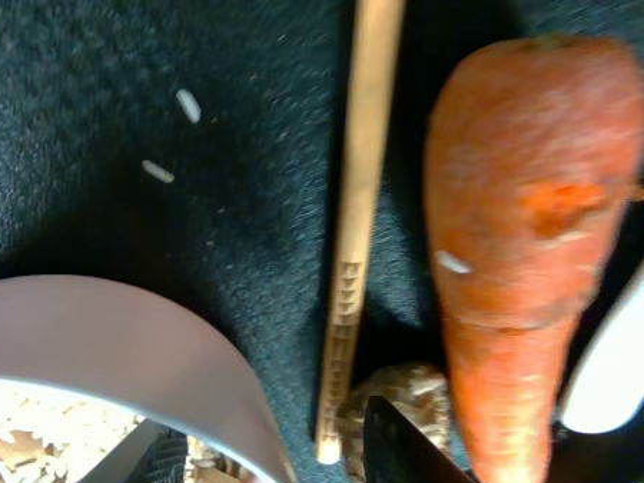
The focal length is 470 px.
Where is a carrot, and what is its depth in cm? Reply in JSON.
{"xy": [543, 116], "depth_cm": 7.0}
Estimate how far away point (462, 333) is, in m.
0.099
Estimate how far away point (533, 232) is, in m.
0.077
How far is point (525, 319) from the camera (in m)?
0.089
